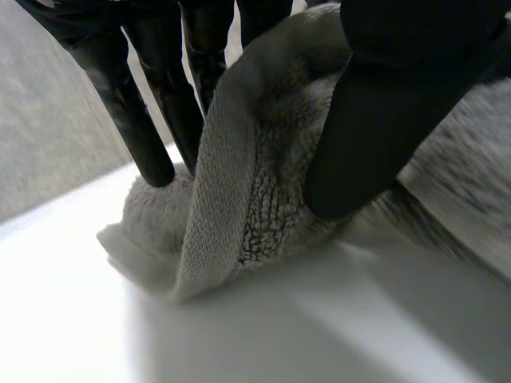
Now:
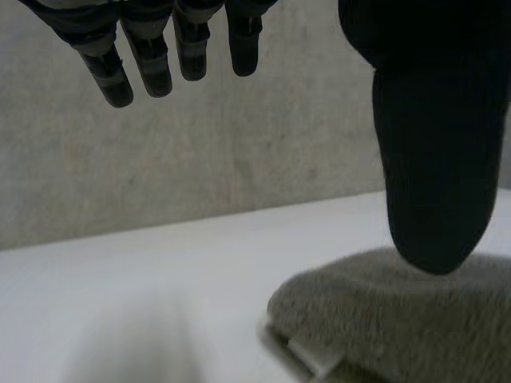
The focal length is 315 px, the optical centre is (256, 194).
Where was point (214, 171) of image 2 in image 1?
[80, 119]
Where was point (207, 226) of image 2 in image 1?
[94, 187]
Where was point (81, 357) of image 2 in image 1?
out of view
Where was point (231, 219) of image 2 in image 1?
[125, 170]
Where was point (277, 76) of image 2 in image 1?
out of view
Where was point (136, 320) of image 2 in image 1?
out of view
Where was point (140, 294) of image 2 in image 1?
out of view
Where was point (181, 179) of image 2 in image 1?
[37, 141]
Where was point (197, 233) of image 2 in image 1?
[79, 199]
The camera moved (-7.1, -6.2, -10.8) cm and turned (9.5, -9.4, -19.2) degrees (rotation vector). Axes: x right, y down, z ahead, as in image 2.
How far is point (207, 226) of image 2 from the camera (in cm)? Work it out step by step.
In image 1: (94, 187)
Lens distortion: small
Without the rotation = (94, 187) rotated by (-9.5, 9.4, 19.2) degrees = (156, 196)
Shift in x = 156 - 207 = -51 px
Pixels from centre = 156 - 256 = -100 px
Depth = (focal length * move right - pixels from centre * move ahead) / shift = (315 * (-7.1) - (-100) * (-10.8)) / (-51) = (-2236.5 - 1080) / (-51) = -3316.5 / (-51) = 65.0 cm
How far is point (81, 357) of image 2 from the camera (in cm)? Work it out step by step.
In image 1: out of view, so can't triangulate
Estimated depth: about 26.4 cm
